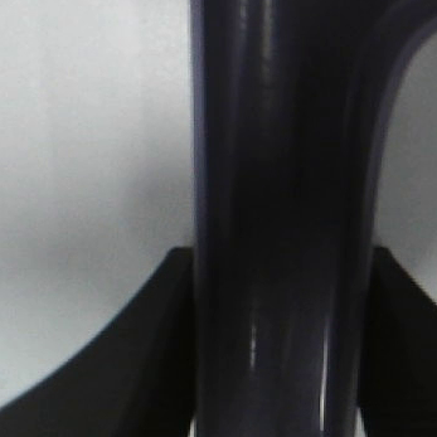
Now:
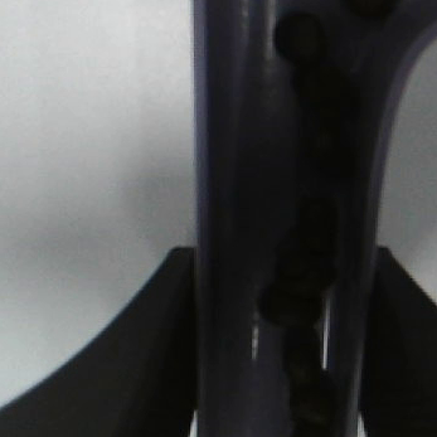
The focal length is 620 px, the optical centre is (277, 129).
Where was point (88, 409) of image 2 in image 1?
on the gripper
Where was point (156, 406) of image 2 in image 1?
on the gripper
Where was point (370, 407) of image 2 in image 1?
on the gripper
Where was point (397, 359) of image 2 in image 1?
on the gripper
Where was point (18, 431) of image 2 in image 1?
on the gripper
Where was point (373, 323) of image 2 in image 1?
on the gripper
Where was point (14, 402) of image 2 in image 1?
on the gripper
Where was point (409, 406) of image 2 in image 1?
on the gripper
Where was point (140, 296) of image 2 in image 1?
on the gripper
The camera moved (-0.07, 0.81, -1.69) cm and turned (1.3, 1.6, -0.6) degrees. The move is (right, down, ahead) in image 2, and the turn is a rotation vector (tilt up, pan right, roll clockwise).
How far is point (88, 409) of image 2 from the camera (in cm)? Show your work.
Match in image 1: it moves with the camera, so can't triangulate
Estimated depth ≈ 6.8 cm
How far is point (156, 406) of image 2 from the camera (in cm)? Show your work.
Match in image 1: it moves with the camera, so can't triangulate
Estimated depth ≈ 8.2 cm
